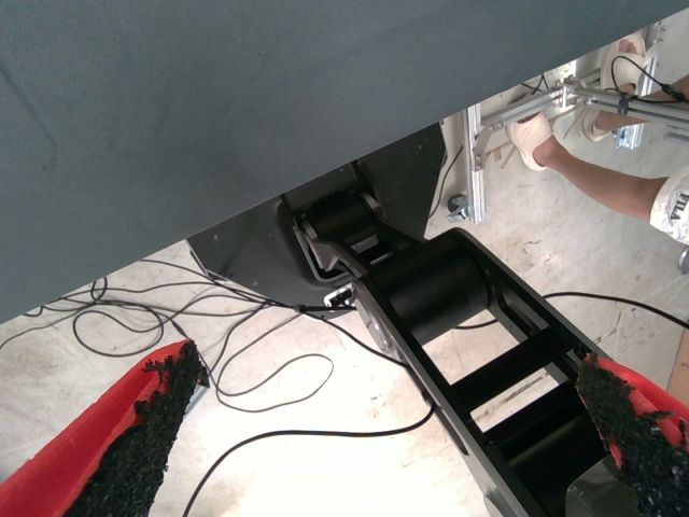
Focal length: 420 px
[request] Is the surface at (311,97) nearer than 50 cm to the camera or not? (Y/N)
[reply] Y.
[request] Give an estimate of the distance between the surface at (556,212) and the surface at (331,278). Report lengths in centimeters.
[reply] I get 128.1 cm.
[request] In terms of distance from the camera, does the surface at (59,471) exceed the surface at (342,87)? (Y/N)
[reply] N.
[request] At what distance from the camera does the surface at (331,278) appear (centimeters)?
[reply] It's 99.1 cm away.
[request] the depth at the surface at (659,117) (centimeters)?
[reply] Around 113.7 cm.
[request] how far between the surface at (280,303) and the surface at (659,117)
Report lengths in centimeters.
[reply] Around 113.6 cm, point to point.
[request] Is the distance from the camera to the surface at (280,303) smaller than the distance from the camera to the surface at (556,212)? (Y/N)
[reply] Y.
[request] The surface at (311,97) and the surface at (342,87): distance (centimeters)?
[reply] The distance is about 2.0 cm.
